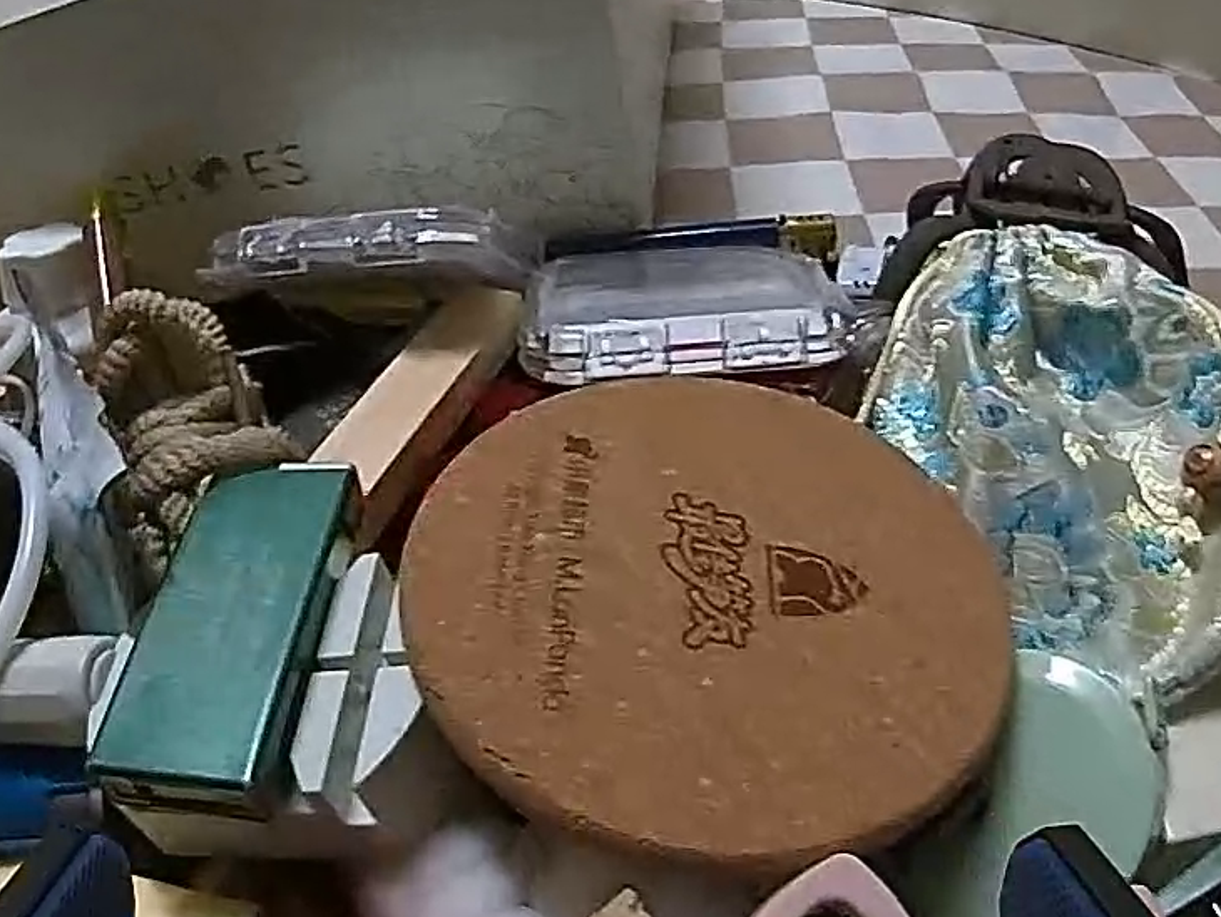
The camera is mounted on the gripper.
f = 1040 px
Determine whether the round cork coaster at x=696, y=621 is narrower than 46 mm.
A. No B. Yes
A
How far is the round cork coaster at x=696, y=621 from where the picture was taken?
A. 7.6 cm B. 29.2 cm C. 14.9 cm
C
